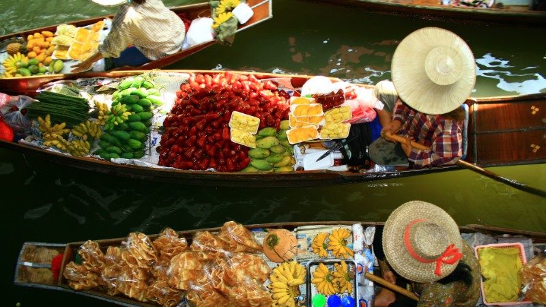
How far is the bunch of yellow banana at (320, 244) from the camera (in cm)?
457.0
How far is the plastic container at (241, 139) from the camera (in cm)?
520.7
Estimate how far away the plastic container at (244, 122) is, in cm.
524.2
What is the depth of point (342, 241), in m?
4.516
